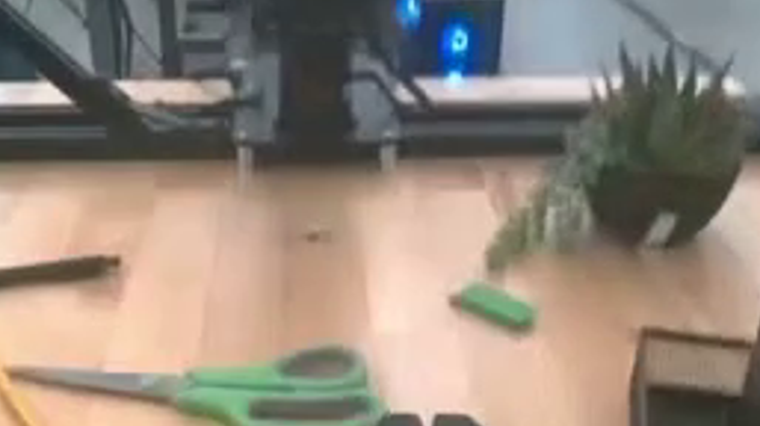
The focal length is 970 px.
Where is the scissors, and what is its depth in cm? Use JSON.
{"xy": [300, 400], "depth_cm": 46.2}
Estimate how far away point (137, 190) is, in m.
0.688
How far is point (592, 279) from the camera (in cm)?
57.9
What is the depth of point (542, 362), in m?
0.504
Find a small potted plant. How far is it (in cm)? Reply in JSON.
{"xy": [634, 184], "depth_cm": 57.8}
